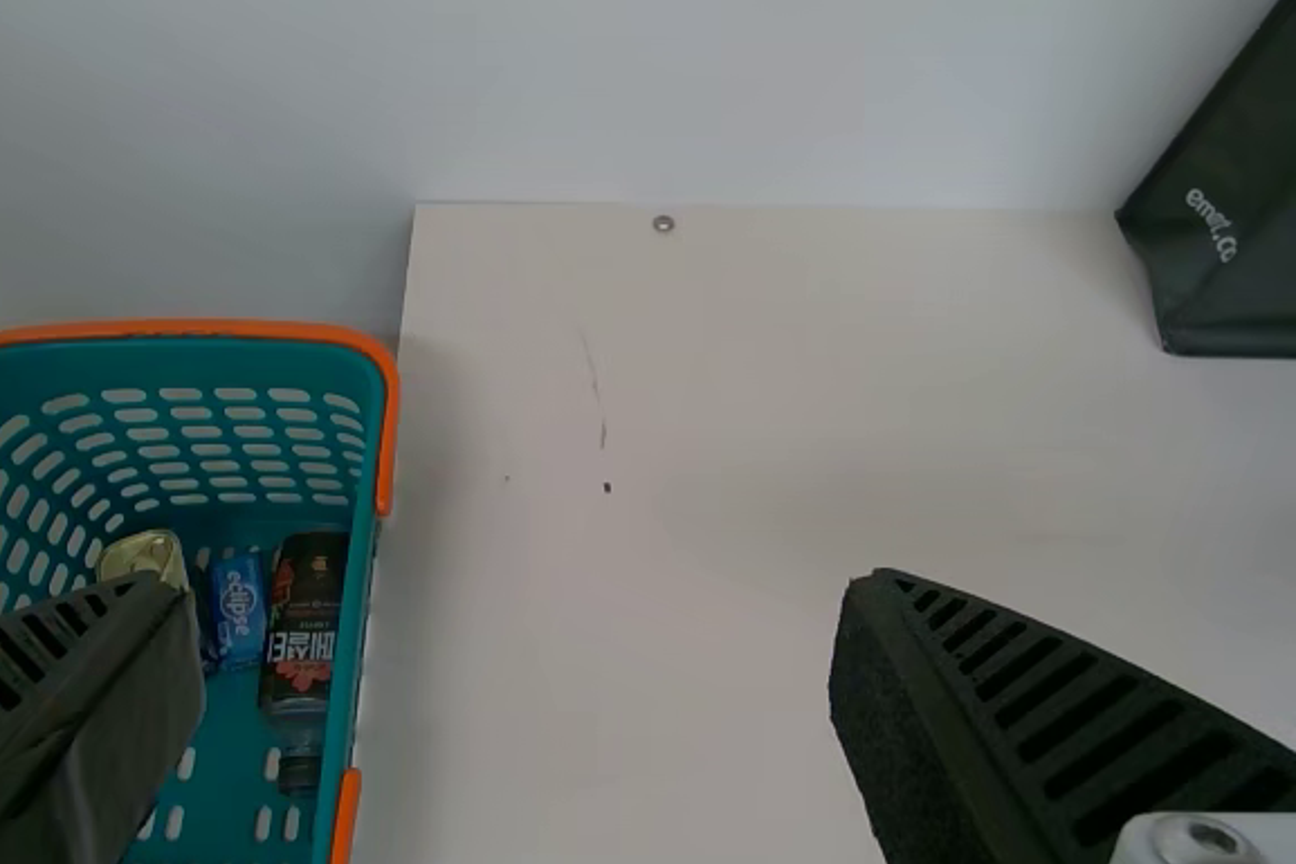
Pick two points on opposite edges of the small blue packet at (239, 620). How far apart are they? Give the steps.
Real size ~ 7.8 cm
Endpoints: (235, 558), (243, 668)
Size in pixels = sqrt((243 - 235)**2 + (668 - 558)**2) = 110 px
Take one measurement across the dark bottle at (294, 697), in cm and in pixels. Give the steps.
Real size ~ 16.3 cm
Endpoints: (284, 790), (313, 532)
Size in pixels = sqrt((313 - 284)**2 + (790 - 532)**2) = 260 px
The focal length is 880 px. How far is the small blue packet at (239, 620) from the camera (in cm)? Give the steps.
Depth = focal length * real size / size in pixels = 880 * 7.8 / 110 = 62.4 cm
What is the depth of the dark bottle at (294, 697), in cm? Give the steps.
Depth = focal length * real size / size in pixels = 880 * 16.3 / 260 = 55.2 cm
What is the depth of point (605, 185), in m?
0.591
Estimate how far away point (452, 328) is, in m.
0.557
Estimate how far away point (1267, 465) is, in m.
0.516
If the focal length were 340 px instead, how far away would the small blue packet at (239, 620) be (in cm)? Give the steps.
Depth = focal length * real size / size in pixels = 340 * 7.8 / 110 = 24.1 cm
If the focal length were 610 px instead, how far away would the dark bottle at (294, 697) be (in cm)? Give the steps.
Depth = focal length * real size / size in pixels = 610 * 16.3 / 260 = 38.2 cm
